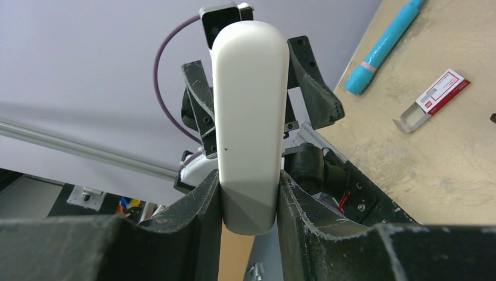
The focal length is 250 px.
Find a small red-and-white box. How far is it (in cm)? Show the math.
Position in the image: (450, 83)
Endpoints: (423, 93), (439, 110)
Size in the image = √((439 - 423)² + (110 - 93)²) = 23 px
True size ≈ 3.8 cm
Depth = focal length × true size / size in the image = 250 × 3.8 / 23 = 41.3 cm
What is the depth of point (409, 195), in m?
0.409
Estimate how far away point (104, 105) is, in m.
0.680
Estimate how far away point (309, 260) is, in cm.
6.4
